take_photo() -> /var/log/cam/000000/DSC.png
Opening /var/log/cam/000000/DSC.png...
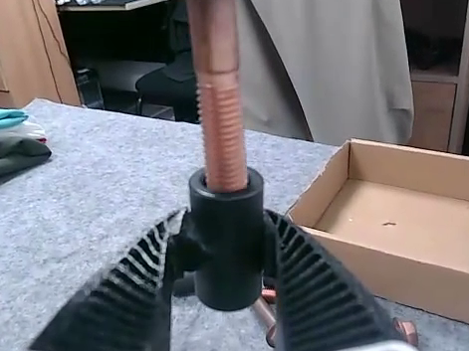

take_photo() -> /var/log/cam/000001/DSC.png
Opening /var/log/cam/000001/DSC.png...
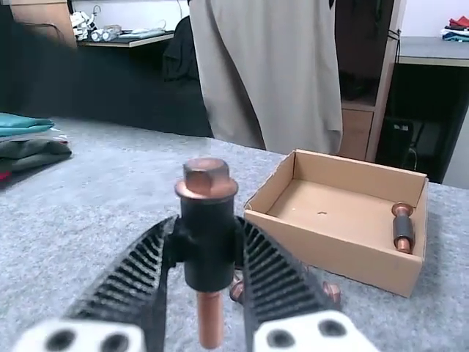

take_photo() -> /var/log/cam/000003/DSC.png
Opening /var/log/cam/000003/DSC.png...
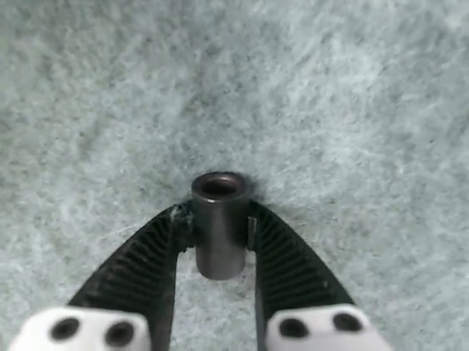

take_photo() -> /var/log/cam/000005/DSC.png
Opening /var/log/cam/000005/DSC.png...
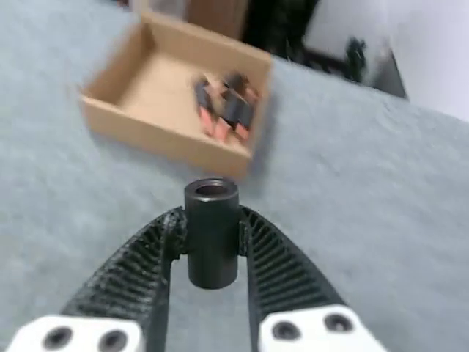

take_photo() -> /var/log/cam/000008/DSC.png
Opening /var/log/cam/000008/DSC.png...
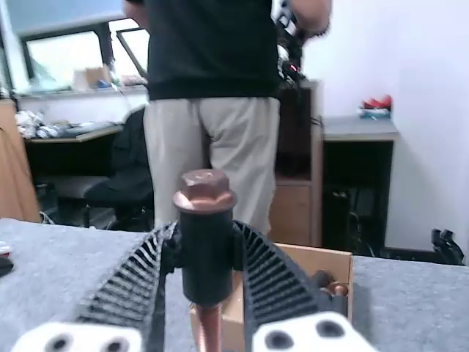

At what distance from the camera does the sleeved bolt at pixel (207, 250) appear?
10.9 cm.
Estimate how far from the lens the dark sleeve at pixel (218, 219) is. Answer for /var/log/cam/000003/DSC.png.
10.3 cm.
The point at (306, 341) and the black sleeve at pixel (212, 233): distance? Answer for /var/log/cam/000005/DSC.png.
4.4 cm.
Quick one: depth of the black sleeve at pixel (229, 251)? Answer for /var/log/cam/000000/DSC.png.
11.9 cm.
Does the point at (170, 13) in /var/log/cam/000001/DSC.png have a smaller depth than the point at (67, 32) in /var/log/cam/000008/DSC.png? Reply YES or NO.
YES.
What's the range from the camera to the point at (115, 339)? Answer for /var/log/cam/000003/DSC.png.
7.2 cm.
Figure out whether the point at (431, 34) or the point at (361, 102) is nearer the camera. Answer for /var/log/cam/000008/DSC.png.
The point at (431, 34).
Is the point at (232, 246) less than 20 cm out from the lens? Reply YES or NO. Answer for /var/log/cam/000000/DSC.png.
YES.
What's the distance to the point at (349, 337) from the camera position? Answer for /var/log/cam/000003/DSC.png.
7.3 cm.
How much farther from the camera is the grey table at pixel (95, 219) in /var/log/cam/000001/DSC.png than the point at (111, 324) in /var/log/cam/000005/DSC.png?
30.6 cm.
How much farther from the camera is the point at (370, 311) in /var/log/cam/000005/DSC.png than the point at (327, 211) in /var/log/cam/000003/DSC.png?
13.9 cm.
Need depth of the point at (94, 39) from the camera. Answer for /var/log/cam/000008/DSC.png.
197.9 cm.
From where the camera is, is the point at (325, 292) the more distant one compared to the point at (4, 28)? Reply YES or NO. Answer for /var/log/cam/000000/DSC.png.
NO.
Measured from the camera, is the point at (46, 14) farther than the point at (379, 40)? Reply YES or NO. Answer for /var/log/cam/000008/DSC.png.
YES.
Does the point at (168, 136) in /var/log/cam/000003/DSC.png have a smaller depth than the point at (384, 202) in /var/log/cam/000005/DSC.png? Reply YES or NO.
YES.
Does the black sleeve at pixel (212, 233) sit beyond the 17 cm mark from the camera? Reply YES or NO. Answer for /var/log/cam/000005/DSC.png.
NO.
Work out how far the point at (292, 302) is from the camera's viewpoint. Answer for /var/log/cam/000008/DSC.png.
8.5 cm.
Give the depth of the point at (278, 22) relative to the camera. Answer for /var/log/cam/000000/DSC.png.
81.0 cm.
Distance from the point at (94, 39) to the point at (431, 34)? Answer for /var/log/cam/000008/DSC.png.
174.7 cm.
